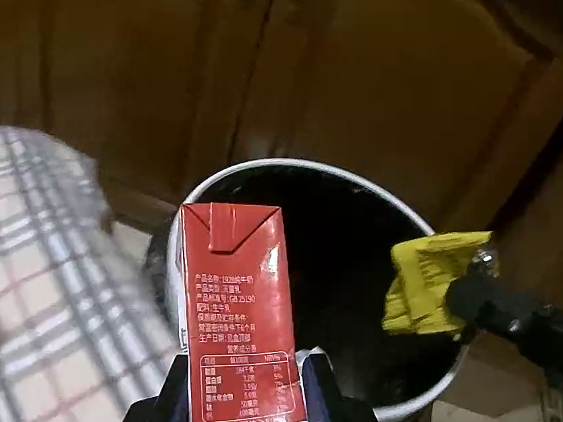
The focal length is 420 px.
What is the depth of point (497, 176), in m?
0.562
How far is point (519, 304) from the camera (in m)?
0.152
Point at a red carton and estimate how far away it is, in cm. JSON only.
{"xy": [250, 419], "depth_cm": 10.0}
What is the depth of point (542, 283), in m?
0.556
